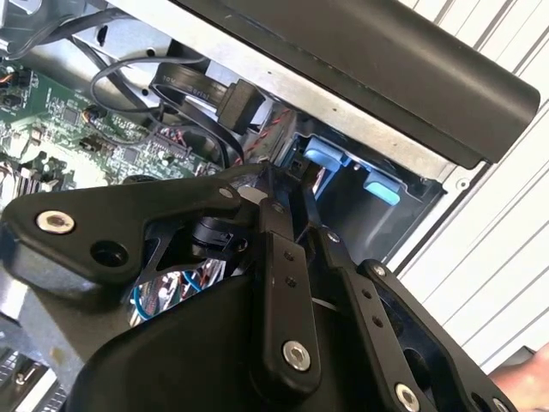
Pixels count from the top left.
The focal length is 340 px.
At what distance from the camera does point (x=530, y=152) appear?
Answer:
Relative to the camera, point (x=530, y=152) sits at a depth of 11 inches.
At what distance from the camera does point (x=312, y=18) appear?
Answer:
Relative to the camera, point (x=312, y=18) sits at a depth of 5 inches.
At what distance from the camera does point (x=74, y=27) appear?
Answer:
Relative to the camera, point (x=74, y=27) sits at a depth of 7 inches.
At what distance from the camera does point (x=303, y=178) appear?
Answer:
Relative to the camera, point (x=303, y=178) sits at a depth of 6 inches.
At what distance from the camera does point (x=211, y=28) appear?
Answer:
Relative to the camera, point (x=211, y=28) sits at a depth of 5 inches.
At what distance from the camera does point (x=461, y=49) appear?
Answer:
Relative to the camera, point (x=461, y=49) sits at a depth of 5 inches.
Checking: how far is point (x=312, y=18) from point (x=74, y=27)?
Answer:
Point (x=74, y=27) lies at a distance from point (x=312, y=18) of about 5 inches.
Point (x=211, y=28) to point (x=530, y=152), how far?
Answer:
In the real scene, point (x=211, y=28) and point (x=530, y=152) are separated by 12 inches, point to point.
